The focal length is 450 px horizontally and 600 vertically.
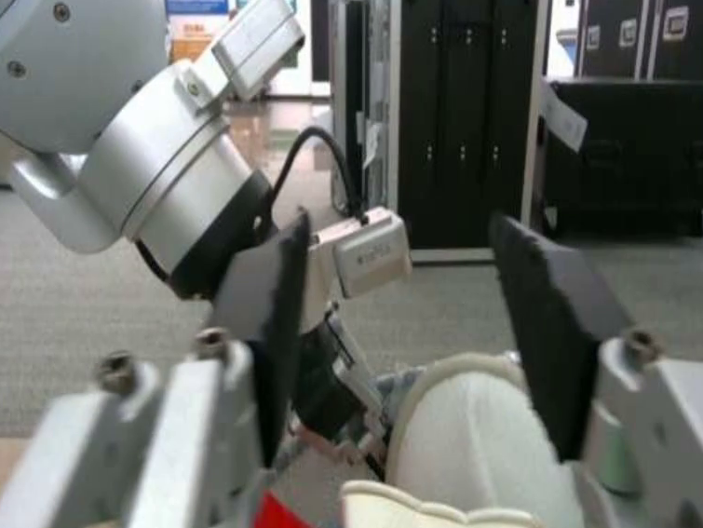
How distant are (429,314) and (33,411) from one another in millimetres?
936

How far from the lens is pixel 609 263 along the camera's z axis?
1.47m

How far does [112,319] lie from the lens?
1212 mm

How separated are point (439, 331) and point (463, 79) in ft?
1.96

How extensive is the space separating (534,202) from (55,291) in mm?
1611

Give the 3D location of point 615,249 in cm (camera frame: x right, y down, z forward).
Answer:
(92.3, -4.0, 154.8)

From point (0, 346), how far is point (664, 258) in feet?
6.36

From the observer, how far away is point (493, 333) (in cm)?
121.0

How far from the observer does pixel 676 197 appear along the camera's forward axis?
154.4 cm

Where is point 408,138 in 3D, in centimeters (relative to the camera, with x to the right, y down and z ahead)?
(17.9, -30.0, 142.4)

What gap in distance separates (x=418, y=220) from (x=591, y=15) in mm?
1885

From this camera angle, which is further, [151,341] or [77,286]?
[77,286]

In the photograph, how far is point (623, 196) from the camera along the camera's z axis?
5.071ft

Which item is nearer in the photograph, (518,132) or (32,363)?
(32,363)

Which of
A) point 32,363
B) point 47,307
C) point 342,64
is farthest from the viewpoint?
point 342,64

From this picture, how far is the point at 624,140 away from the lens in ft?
4.87

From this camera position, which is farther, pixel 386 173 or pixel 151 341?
pixel 386 173

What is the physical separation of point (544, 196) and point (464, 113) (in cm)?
41.1

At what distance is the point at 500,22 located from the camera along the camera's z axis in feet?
4.39

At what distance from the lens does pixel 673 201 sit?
154.8 cm

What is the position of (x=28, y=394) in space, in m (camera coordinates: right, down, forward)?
(-0.663, 0.200, 0.953)

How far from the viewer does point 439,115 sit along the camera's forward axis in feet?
4.60

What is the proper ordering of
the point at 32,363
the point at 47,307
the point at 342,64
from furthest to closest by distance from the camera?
1. the point at 342,64
2. the point at 47,307
3. the point at 32,363
